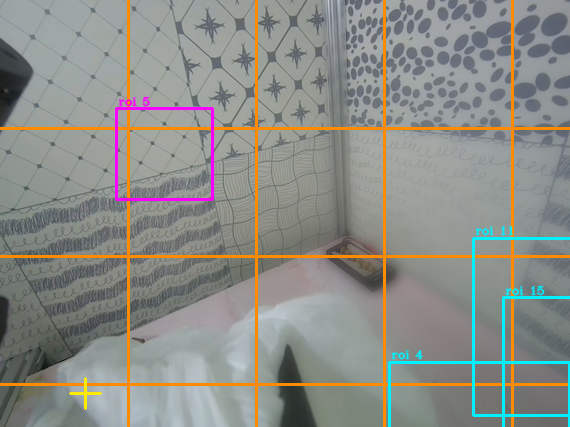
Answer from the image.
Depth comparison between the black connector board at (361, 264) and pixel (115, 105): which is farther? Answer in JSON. {"answer": "black connector board at (361, 264)"}
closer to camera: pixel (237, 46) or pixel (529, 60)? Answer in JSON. {"answer": "pixel (529, 60)"}
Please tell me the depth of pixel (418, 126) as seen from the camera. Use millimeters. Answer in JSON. {"answer_mm": 480}
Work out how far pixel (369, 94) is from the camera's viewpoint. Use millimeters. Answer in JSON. {"answer_mm": 557}
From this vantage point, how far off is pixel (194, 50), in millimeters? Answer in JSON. {"answer_mm": 463}
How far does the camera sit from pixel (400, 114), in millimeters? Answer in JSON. {"answer_mm": 507}
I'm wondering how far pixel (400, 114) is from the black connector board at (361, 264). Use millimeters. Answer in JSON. {"answer_mm": 287}
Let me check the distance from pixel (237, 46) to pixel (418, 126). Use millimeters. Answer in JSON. {"answer_mm": 362}
